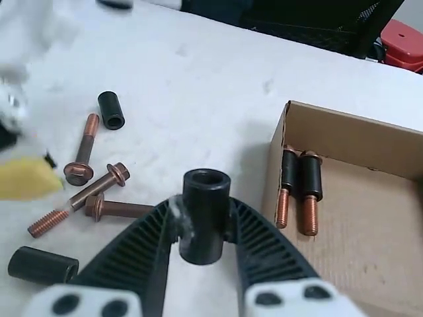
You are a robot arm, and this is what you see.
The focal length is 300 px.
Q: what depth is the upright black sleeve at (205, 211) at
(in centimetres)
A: About 11.7 cm from the camera.
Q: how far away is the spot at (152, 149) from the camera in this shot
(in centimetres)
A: It's about 26.8 cm away.
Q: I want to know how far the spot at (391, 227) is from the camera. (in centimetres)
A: 25.3 cm, roughly.
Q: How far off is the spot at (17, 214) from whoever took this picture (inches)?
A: The spot at (17, 214) sits about 8.4 in away.
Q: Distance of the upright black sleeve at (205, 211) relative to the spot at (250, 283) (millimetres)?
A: That's roughly 39 mm.
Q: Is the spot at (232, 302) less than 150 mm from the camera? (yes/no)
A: No
